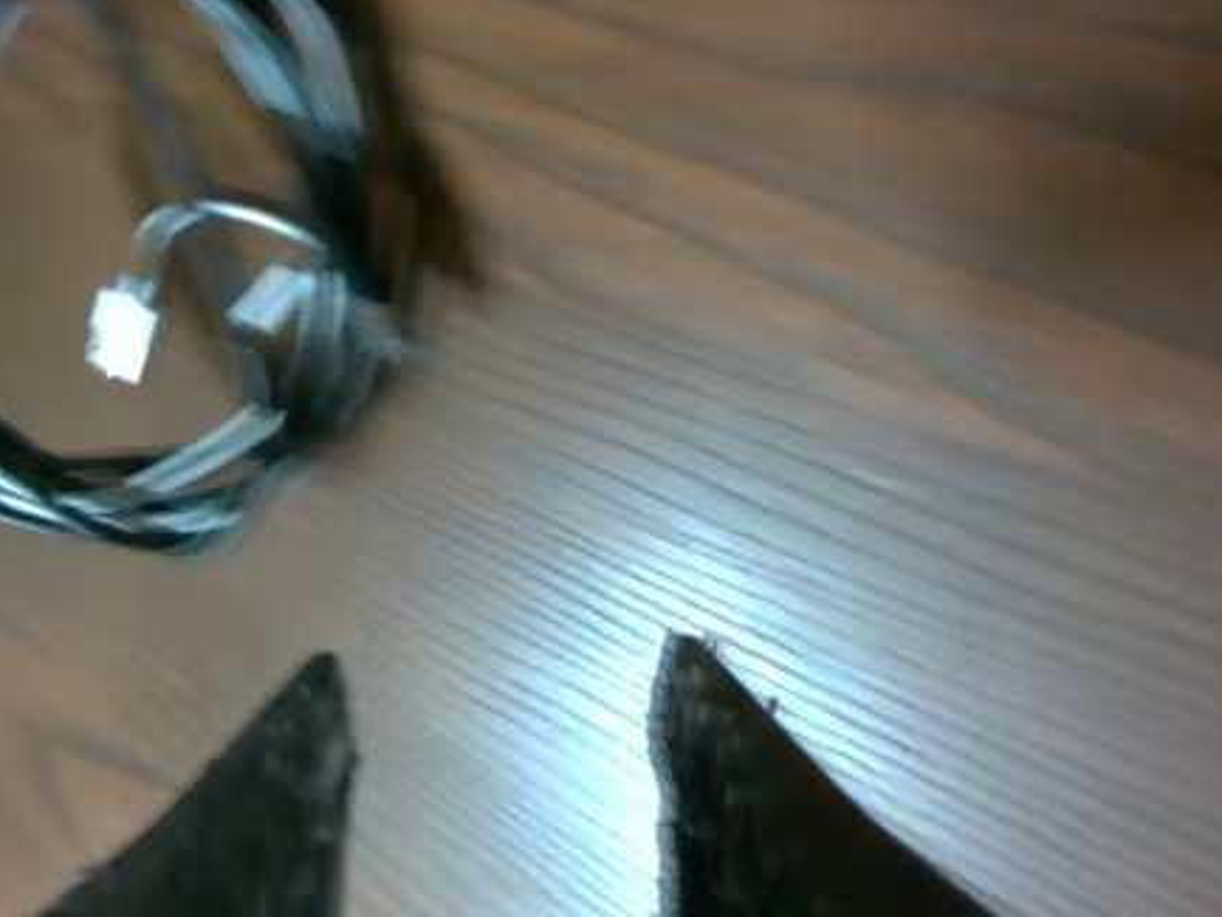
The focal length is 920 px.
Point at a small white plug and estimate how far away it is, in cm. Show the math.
Location: (125, 323)
Endpoints: (107, 376), (131, 295)
Size in pixels = sqrt((131 - 107)**2 + (376 - 295)**2) = 84 px
Real size ~ 2.7 cm
Distance from the camera = focal length * real size / size in pixels = 920 * 2.7 / 84 = 29.6 cm
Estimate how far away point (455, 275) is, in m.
0.209
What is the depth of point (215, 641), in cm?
27.0
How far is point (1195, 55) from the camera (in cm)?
13.2
